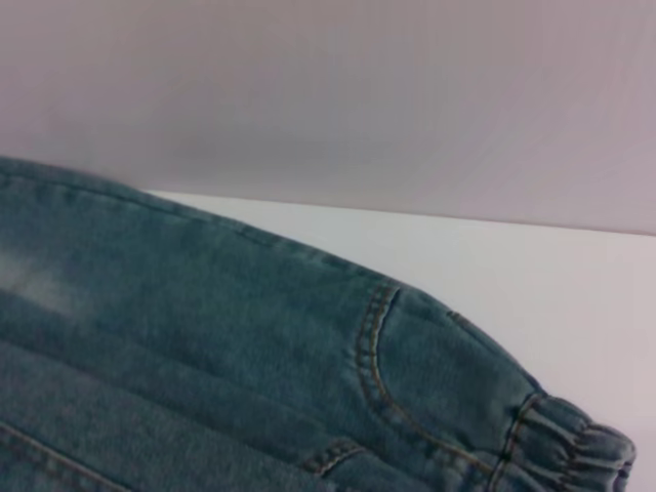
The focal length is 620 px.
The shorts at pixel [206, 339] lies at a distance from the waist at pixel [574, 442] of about 20.4 cm.
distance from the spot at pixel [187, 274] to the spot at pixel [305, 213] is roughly 9.3 cm
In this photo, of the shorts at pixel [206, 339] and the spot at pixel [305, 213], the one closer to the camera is the shorts at pixel [206, 339].
